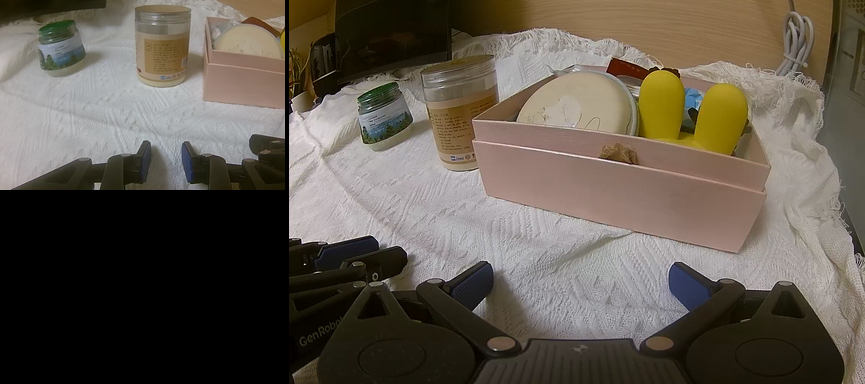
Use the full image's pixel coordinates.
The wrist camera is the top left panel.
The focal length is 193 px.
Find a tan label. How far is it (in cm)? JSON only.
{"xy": [163, 46], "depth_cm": 23.3}
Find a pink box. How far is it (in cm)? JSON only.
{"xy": [268, 85], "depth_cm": 19.8}
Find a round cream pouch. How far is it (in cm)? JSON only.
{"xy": [247, 43], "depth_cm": 21.2}
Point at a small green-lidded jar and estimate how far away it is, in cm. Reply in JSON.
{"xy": [60, 49], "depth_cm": 27.2}
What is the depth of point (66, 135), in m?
0.192
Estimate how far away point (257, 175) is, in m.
0.076
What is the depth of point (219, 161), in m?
0.096
